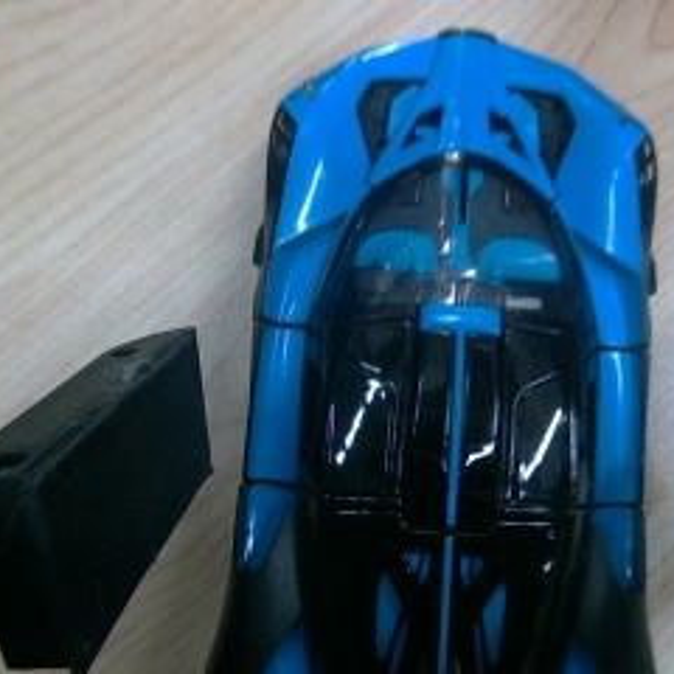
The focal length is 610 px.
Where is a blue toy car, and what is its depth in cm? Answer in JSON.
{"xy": [436, 554], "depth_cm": 7.0}
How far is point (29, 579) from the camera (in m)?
0.059
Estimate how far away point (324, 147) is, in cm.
8.3
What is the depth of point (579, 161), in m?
0.093
